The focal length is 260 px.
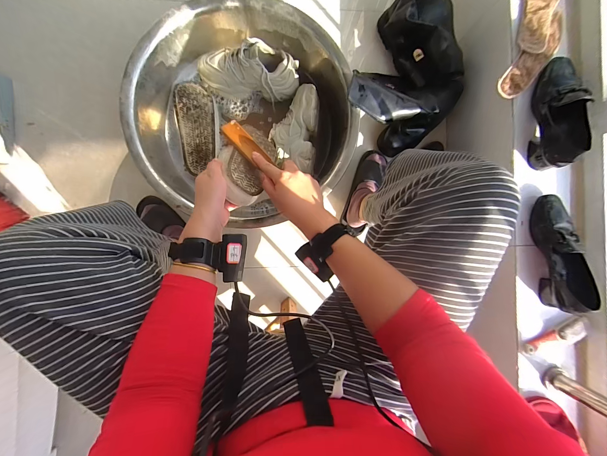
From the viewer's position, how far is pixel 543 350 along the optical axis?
2.081 ft

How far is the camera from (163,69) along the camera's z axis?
0.77 m

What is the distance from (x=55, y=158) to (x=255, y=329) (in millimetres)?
813

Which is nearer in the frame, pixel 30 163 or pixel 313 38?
pixel 313 38

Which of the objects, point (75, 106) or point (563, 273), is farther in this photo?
point (75, 106)

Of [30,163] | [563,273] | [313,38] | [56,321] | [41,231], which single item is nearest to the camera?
[56,321]

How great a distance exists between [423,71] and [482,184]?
608mm

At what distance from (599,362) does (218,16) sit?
1249 mm

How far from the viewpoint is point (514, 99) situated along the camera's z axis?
24.82 inches

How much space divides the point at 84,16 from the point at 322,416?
1.19 metres

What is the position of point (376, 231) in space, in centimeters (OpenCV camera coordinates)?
(12.1, 0.5, 43.8)

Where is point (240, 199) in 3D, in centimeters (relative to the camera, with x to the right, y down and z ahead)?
(-10.8, -4.8, 45.1)

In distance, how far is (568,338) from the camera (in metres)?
0.59

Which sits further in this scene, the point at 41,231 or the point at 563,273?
the point at 563,273

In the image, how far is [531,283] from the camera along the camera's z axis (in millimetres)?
645

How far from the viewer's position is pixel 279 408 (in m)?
0.33

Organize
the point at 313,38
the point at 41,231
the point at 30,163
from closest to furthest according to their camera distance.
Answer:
the point at 41,231 < the point at 313,38 < the point at 30,163

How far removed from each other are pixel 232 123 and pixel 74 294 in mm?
351

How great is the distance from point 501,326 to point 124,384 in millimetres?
780

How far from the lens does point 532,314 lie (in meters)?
0.62

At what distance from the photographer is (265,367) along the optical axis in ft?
1.30

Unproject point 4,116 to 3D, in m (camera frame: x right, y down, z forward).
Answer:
(-0.818, -0.306, 0.725)

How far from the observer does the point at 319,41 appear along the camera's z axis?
0.68 metres
